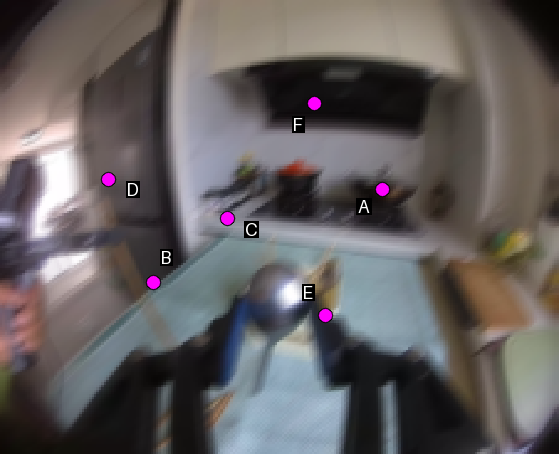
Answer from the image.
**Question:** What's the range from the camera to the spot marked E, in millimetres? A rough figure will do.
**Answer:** 97

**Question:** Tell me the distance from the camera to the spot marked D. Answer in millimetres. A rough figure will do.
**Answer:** 1034

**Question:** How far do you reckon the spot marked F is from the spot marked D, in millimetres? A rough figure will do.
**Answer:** 1329

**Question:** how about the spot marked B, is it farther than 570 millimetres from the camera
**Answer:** Yes.

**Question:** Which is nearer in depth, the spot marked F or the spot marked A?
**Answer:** spot marked A

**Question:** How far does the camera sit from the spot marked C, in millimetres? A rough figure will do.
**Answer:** 915

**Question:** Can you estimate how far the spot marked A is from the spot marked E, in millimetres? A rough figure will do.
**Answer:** 831

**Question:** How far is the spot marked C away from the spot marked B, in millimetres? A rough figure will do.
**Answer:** 743

